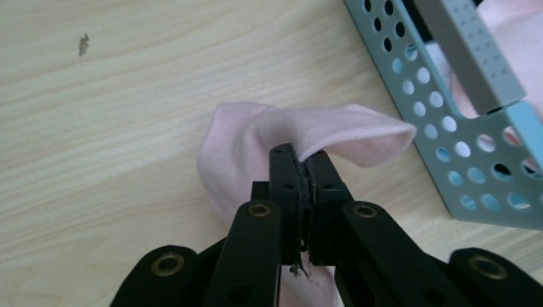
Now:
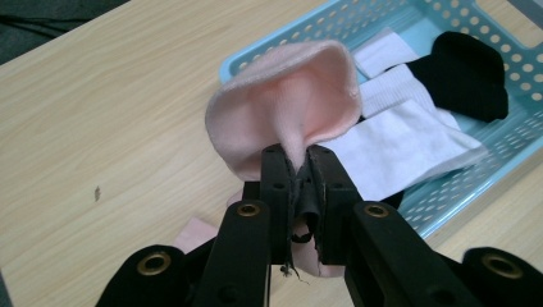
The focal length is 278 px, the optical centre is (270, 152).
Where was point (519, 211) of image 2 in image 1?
out of view
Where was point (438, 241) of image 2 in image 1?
out of view
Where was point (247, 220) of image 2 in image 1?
on the gripper
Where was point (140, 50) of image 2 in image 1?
out of view
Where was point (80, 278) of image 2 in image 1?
[30, 165]
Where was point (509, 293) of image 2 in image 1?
on the gripper
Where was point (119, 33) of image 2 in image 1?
out of view
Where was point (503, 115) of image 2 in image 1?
out of view
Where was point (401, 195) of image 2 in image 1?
out of view
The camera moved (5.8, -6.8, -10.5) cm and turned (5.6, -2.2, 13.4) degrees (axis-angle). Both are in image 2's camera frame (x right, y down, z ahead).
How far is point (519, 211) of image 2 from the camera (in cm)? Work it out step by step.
Same point in image 1: out of view, so can't triangulate
Estimated depth ≈ 28.7 cm
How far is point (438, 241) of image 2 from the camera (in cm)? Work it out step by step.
Same point in image 1: out of view, so can't triangulate
Estimated depth ≈ 27.8 cm
